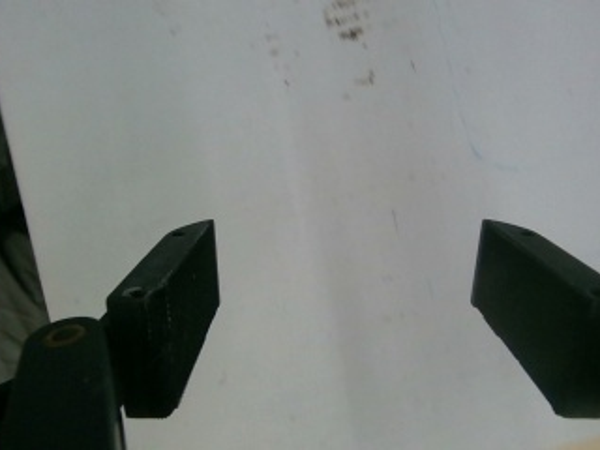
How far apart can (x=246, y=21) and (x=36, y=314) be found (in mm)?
311

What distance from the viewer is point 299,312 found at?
10.72 inches

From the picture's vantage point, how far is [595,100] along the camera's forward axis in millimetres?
280

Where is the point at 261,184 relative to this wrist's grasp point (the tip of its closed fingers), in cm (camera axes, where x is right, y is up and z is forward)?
(-3.7, 3.3, 16.0)

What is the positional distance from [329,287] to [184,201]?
4.40 inches

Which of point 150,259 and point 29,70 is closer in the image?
point 150,259

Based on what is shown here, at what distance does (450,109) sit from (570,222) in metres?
0.115

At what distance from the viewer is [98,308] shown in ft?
0.881

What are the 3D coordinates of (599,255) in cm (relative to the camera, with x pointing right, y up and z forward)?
(20.9, -2.2, 27.9)

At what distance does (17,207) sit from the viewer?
18.02 inches

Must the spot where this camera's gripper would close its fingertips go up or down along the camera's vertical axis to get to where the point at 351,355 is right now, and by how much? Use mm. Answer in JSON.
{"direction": "down", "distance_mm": 81}

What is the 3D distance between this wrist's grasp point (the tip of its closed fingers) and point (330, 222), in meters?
0.162

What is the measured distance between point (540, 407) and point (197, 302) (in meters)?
0.287

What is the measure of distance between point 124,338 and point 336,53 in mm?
252

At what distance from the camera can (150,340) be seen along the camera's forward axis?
0.070 metres

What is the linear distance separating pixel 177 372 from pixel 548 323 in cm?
7.1

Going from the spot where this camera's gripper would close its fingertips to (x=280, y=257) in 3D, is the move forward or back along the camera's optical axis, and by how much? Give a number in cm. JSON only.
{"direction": "forward", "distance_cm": 16.0}

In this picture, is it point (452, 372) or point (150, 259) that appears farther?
point (452, 372)

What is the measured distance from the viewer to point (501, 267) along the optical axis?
0.092 m

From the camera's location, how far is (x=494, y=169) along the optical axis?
277mm

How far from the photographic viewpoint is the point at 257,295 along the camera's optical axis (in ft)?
0.892

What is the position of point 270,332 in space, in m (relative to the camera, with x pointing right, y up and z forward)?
(-0.019, -0.072, 0.272)

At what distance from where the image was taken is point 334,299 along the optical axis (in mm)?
273

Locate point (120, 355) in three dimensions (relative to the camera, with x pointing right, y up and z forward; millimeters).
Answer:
(-31, -23, 71)
